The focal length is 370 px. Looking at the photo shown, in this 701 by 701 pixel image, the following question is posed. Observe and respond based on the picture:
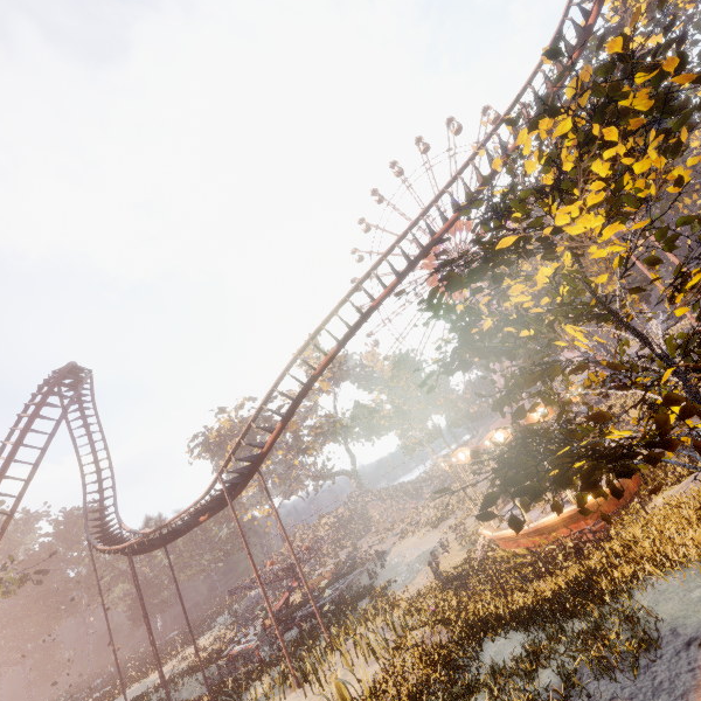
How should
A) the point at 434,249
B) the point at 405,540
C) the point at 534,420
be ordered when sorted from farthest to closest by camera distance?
the point at 434,249, the point at 405,540, the point at 534,420

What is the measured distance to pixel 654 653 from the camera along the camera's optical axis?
6327mm

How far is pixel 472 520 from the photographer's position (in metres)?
27.9

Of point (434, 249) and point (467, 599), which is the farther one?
point (434, 249)

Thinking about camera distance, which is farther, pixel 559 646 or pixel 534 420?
pixel 534 420

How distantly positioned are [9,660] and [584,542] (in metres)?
103

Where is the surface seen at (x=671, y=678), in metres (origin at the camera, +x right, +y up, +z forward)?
(4.81, -4.91, 5.74)

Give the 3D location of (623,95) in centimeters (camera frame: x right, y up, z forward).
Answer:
(263, 246, 355)

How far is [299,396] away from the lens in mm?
18126

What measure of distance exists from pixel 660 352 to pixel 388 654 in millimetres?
12970

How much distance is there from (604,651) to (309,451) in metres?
53.2

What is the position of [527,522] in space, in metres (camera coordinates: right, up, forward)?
(7.56, -7.35, 16.17)

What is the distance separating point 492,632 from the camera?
11237 millimetres

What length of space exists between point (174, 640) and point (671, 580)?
5814 centimetres

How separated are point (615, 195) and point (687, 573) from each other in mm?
8223

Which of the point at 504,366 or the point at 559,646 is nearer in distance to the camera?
the point at 559,646

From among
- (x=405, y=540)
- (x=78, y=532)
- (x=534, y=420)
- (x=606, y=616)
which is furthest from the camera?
(x=78, y=532)

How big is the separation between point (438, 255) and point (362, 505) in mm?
60831

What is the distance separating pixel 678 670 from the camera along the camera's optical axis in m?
5.80

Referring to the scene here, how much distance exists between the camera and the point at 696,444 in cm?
308

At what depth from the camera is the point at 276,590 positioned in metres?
49.9

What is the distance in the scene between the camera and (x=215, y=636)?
3625cm

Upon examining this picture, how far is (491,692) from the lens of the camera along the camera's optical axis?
7564mm
